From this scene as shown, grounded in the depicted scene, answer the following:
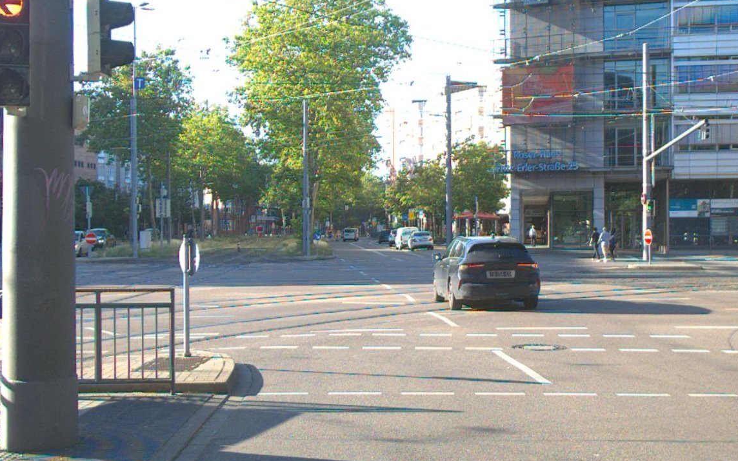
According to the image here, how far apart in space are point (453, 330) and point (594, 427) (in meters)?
8.30

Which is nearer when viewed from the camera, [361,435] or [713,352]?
[361,435]

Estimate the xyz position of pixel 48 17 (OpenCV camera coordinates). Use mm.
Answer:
(-2253, -1435, 7439)

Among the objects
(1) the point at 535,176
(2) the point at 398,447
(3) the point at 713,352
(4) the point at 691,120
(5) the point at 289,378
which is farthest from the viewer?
(1) the point at 535,176

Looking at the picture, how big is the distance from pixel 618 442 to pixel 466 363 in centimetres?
477

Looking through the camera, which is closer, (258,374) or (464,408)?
(464,408)

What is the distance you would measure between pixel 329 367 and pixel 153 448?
459 cm

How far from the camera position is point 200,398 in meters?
9.70

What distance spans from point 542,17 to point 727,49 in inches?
445

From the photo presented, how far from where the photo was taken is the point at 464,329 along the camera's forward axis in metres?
16.7

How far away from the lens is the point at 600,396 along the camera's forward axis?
9908 mm

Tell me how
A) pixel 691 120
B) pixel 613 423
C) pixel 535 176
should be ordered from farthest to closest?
pixel 535 176 > pixel 691 120 > pixel 613 423

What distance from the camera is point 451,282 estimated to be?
838 inches

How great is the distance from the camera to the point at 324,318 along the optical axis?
63.1 ft

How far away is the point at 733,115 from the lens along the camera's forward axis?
195 feet

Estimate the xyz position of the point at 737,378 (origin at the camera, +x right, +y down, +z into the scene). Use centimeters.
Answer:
(400, 153, 1118)

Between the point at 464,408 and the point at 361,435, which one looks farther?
the point at 464,408

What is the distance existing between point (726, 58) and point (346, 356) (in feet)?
170

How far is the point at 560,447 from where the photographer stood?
298 inches

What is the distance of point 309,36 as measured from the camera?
7097 centimetres

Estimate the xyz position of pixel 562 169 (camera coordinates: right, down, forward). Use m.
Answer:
(11.63, -3.48, 62.30)

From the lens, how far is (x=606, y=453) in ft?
24.1

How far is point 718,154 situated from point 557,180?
9.68 meters
